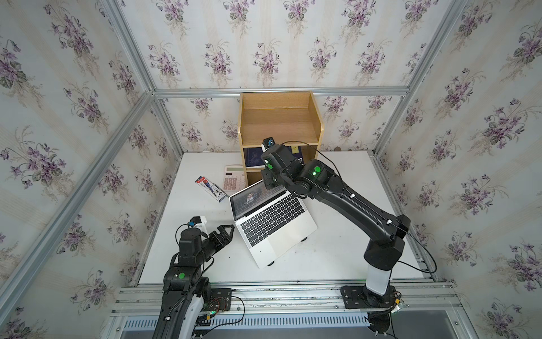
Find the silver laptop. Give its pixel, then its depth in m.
(269, 223), 0.857 m
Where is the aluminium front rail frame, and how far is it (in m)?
(317, 306), 0.739 m
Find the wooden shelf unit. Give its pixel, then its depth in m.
(294, 120), 0.918 m
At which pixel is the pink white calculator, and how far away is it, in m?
(234, 177), 1.075 m
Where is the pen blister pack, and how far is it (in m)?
(212, 188), 1.043 m
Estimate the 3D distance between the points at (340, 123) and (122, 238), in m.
1.142
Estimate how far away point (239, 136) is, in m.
0.765
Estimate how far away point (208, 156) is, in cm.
123.6
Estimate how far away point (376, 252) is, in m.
0.463
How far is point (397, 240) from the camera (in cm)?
42.9
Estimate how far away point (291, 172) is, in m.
0.500
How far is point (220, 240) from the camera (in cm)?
69.3
